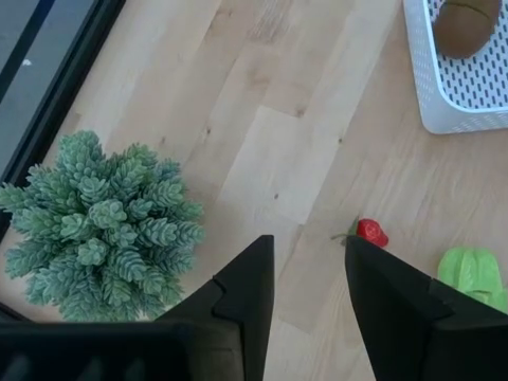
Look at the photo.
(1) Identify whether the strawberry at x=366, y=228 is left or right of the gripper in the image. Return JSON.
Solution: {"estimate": "right"}
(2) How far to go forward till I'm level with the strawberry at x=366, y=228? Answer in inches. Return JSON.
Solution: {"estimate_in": 7.0}
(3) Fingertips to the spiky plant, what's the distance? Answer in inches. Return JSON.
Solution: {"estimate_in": 6.6}
